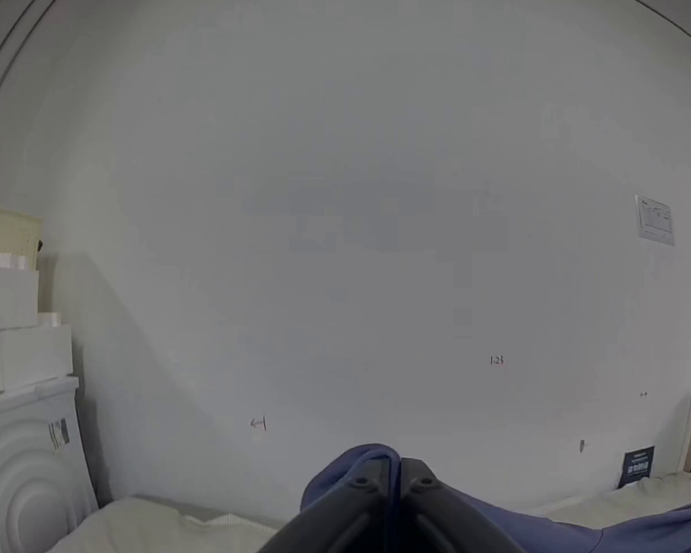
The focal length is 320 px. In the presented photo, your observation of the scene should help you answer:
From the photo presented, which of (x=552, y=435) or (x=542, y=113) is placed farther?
(x=542, y=113)

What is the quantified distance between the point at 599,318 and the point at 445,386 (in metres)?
0.546

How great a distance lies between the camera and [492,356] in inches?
30.97

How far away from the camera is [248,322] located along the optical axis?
0.845 metres

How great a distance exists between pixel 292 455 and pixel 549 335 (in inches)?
31.61

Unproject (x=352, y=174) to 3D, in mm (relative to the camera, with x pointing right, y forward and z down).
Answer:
(12, 877, -282)

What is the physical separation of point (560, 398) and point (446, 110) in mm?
939

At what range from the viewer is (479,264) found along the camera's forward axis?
0.822 metres

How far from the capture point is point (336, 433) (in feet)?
2.580

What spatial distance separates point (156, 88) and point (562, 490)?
1.992 metres

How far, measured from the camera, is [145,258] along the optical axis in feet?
2.941

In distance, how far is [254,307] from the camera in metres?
0.849

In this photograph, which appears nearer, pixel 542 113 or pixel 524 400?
pixel 524 400

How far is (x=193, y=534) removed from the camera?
565mm

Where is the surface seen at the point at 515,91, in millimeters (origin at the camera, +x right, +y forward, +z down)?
(534, 891, -652)

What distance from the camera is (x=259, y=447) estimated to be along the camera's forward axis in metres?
0.797

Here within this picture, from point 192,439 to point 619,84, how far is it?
205.5 cm

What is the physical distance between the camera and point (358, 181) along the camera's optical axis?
0.872 meters

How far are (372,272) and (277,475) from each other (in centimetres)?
62.0

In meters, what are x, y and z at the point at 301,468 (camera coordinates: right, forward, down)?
(-0.138, 0.779, 0.514)

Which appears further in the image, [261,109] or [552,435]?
[261,109]
